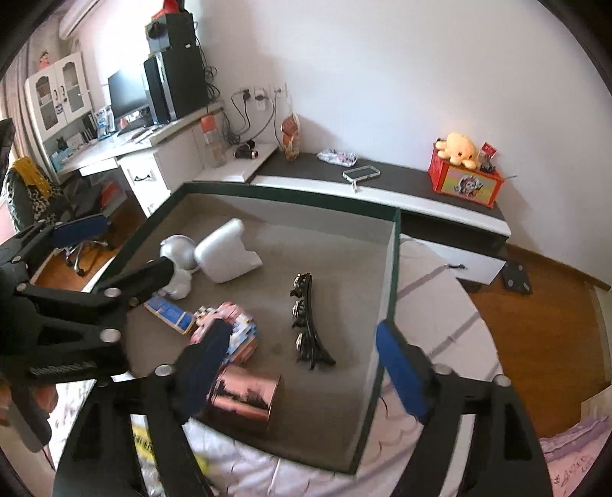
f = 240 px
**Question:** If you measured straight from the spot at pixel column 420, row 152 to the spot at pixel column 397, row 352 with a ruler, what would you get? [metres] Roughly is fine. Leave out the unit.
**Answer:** 1.15

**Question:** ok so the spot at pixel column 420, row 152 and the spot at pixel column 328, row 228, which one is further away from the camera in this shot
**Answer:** spot at pixel column 420, row 152

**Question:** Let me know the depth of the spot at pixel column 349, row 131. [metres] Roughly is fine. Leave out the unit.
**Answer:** 0.99

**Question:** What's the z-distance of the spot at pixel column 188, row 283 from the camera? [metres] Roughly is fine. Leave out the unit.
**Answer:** 0.21

